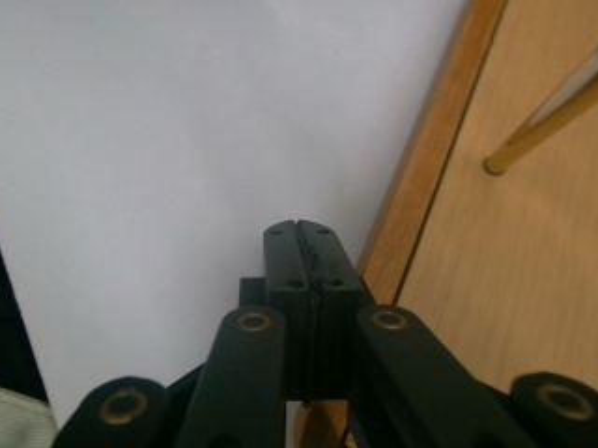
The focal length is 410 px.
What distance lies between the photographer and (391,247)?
87 millimetres

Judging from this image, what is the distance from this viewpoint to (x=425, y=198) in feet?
0.296

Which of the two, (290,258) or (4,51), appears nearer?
(290,258)

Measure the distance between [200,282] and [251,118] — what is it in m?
0.057

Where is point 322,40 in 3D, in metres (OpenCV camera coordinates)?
(0.008, -0.066, 0.147)

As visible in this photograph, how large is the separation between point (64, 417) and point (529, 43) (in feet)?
0.513

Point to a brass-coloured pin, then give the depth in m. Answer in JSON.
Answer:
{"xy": [555, 103], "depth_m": 0.073}

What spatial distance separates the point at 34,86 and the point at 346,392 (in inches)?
5.43

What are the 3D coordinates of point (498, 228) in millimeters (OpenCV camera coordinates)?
(44, 1, 95)

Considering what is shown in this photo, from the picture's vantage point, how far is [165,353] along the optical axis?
0.363 feet

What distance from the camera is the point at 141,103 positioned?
133 mm

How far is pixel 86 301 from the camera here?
0.367 feet

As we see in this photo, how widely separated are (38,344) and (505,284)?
0.120 m

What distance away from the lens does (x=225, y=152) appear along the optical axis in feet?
0.428

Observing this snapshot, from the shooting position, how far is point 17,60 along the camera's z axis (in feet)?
0.435

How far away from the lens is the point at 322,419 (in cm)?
7.2

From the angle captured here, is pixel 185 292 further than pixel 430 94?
No

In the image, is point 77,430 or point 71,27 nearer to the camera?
point 77,430
